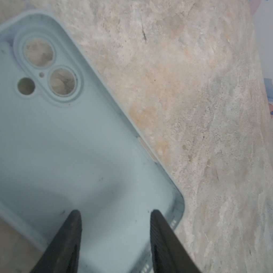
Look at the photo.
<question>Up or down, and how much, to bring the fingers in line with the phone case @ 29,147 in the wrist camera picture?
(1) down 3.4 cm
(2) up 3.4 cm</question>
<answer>2</answer>
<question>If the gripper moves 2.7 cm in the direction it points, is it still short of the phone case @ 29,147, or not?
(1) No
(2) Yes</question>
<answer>1</answer>
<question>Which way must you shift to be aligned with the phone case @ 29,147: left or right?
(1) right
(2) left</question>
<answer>2</answer>
